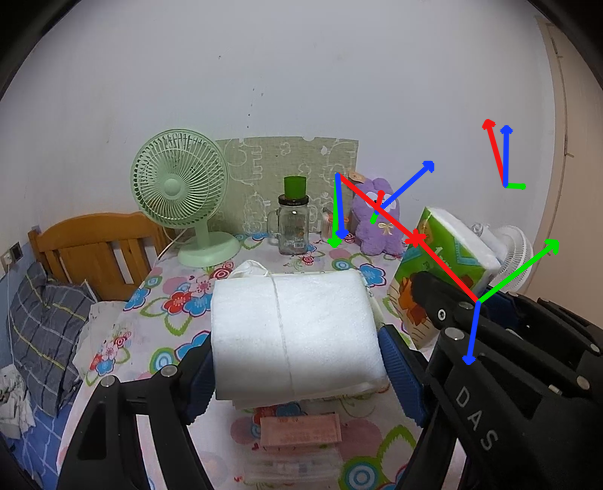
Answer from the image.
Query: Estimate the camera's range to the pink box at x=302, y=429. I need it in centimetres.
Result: 22 cm
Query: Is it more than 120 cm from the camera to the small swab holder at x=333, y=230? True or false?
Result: False
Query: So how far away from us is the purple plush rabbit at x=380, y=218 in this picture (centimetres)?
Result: 57 cm
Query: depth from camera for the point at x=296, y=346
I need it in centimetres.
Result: 10 cm
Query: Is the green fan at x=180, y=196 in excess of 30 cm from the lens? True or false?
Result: True
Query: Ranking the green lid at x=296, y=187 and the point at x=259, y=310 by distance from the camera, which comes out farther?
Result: The green lid at x=296, y=187
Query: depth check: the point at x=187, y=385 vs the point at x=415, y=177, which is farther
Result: The point at x=415, y=177
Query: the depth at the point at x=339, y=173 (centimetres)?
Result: 62 cm
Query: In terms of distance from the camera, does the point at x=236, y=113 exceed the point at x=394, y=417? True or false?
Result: True
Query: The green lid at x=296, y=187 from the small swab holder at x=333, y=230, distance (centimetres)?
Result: 18 cm
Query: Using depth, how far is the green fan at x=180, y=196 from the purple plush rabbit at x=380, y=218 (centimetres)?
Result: 47 cm
